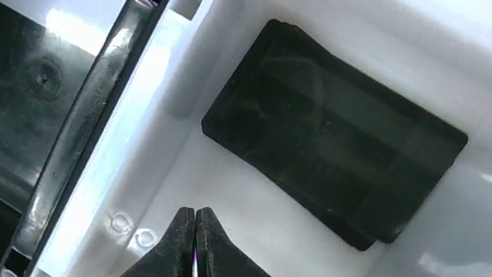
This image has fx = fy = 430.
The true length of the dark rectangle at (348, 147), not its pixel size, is 9 centimetres.
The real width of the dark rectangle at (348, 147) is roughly 6 centimetres.
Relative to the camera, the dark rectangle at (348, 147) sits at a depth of 18 centimetres.
